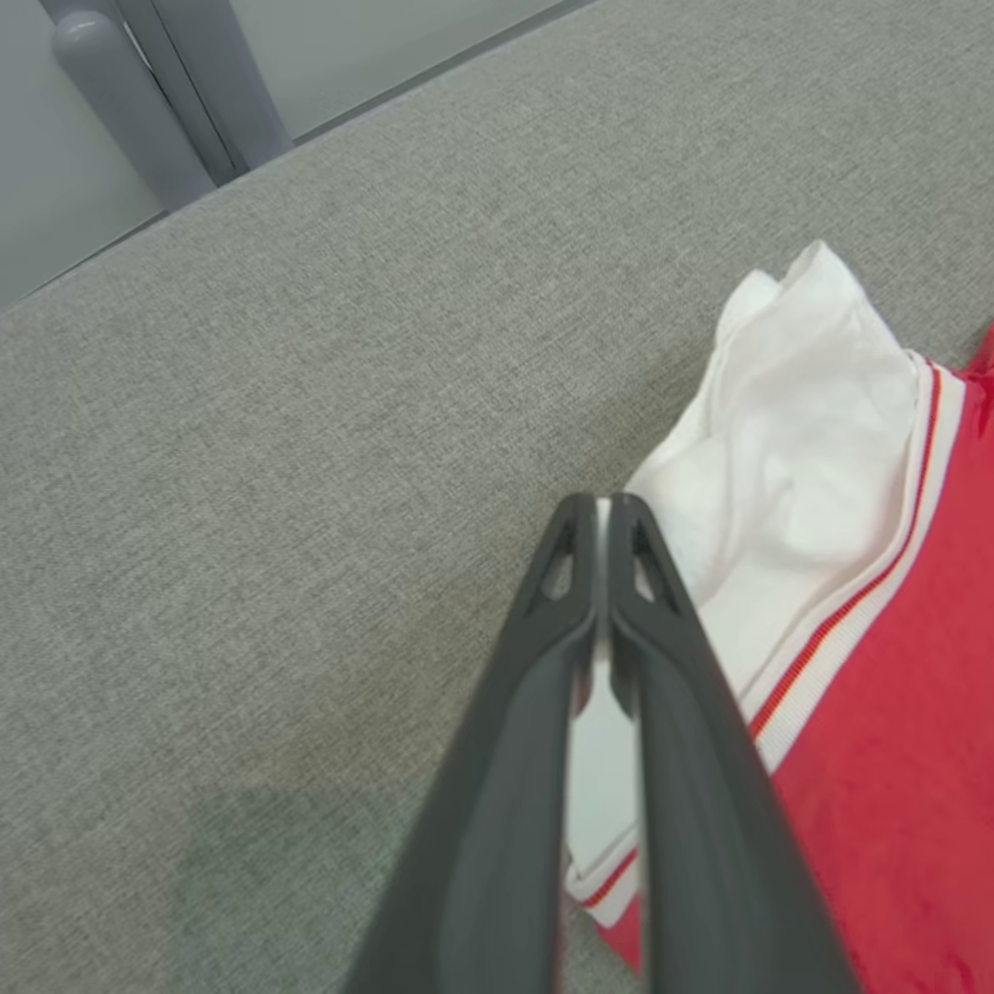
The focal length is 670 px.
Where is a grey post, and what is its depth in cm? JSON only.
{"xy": [112, 98], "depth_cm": 41.3}
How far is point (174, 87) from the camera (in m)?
0.44
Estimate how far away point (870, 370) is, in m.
0.17
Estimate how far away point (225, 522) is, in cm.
16.7
